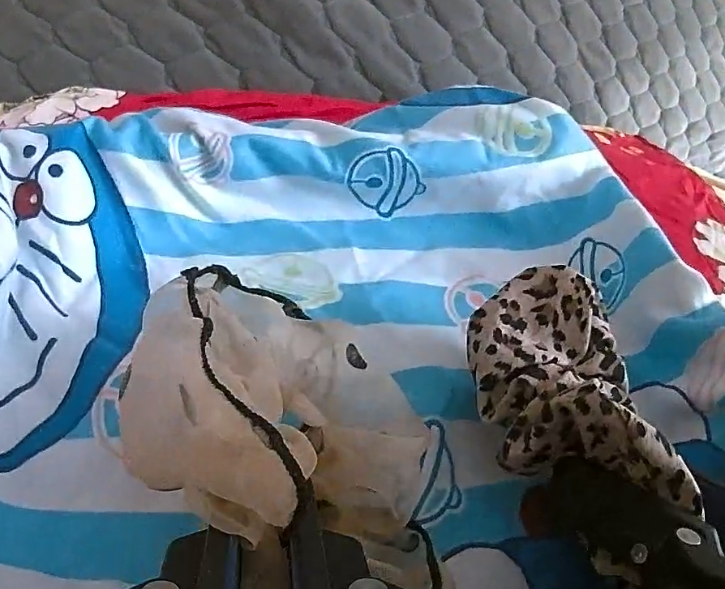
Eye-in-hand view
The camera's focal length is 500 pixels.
the sheer beige scrunchie at (212, 411) camera range: 9.0 centimeters
the spot at pixel (165, 61) camera distance: 37.6 centimeters
depth order the leopard-print scrunchie at (545, 346) vs the blue-and-white striped cartoon cushion at (358, 216) - farther: the blue-and-white striped cartoon cushion
estimated depth of the spot at pixel (517, 540): 13.0 centimeters
lens-to-spot at pixel (77, 83) distance: 35.5 centimeters
the spot at pixel (366, 339) depth from viewpoint: 18.0 centimeters
distance the leopard-print scrunchie at (545, 346) to the sheer beige scrunchie at (212, 411): 10.4 centimeters
